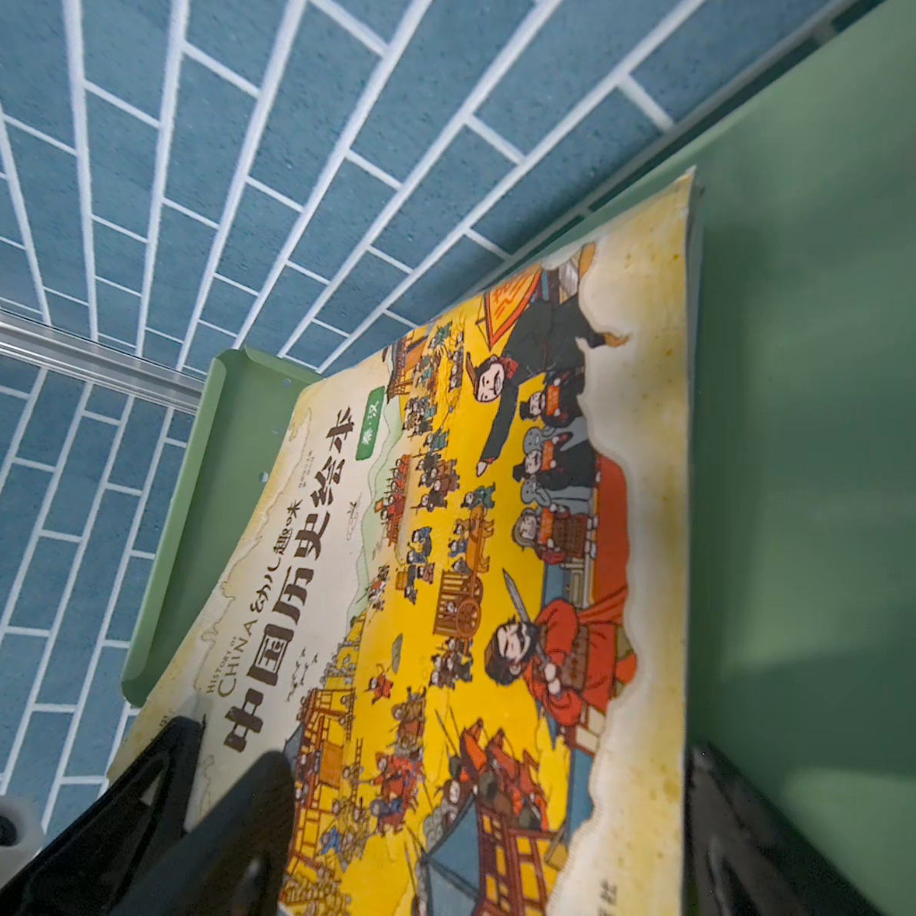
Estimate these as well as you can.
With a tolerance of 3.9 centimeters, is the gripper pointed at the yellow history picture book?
Yes

